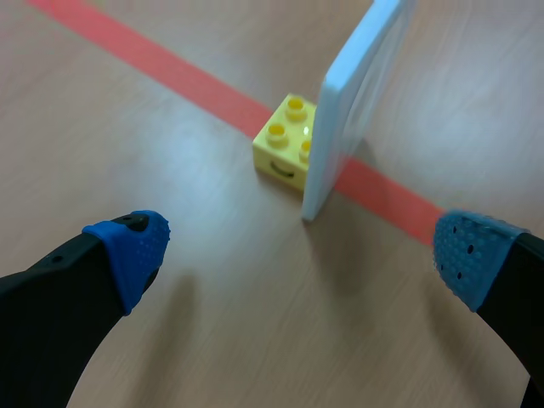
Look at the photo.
At what distance from the camera does the yellow brick at 284,144 appear? (in inches) Use a full sentence.
The camera sees the yellow brick at 284,144 at a depth of 5.3 inches.
Checking: how far is the surface at 471,99 from my camera right now? (in inches) Use a full sentence.
The distance between the lens and the surface at 471,99 is 6.7 inches.
Depth to the surface at 376,135, please. (in inches) Use a full sentence.
The camera sees the surface at 376,135 at a depth of 6.4 inches.
I want to know how far the surface at 376,135 is from the yellow brick at 284,144. (in inches) Use a full sentence.
The real-world distance between the surface at 376,135 and the yellow brick at 284,144 is approximately 2.1 inches.
